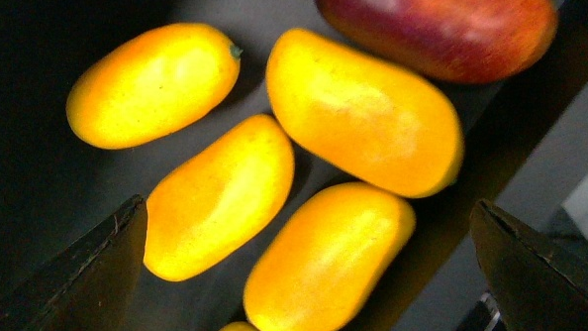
- Say right or left: where is the yellow mango located at (328, 262) relative to the gripper jaws in the photo?
- Right
- Can you tell me whether the red mango located at (435, 4) is within 30 centimeters of the gripper's fingertips in a straight line?
- Yes
- vertically in the picture, does the yellow mango located at (328, 262) go down or up to reach the red mango located at (435, 4)?
- Up
